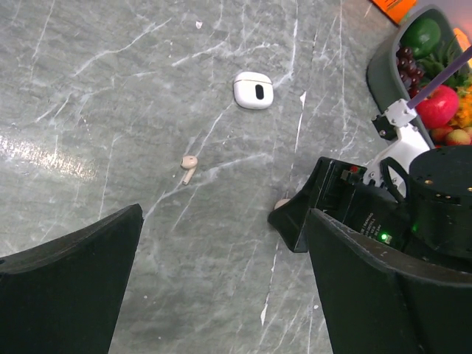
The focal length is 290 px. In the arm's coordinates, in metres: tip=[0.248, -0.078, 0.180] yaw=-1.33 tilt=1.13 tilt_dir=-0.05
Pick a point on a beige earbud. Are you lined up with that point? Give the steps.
Beige earbud: pixel (189, 162)
Going straight down, the gripper lands at: (142, 218)
Offset right in the picture ≈ 0.044 m
Offset up in the picture ≈ 0.062 m
Picture right, in the arm's axes = (cos(yaw), sin(yaw)) = (cos(-1.33), sin(-1.33)) = (0.238, -0.971)
Picture up, in the arm's axes = (-sin(yaw), cos(yaw)) = (0.971, 0.238)
Move = offset right × picture right + offset up × picture up = 0.044 × (0.238, -0.971) + 0.062 × (0.971, 0.238) = (0.071, -0.028) m
Target = tip + move = (0.248, -0.078) + (0.071, -0.028) = (0.319, -0.106) m
Length of the move = √(0.071² + (-0.028)²) = 0.076 m
Lined up (within 0.02 m)? 0.076 ≥ 0.02, so no
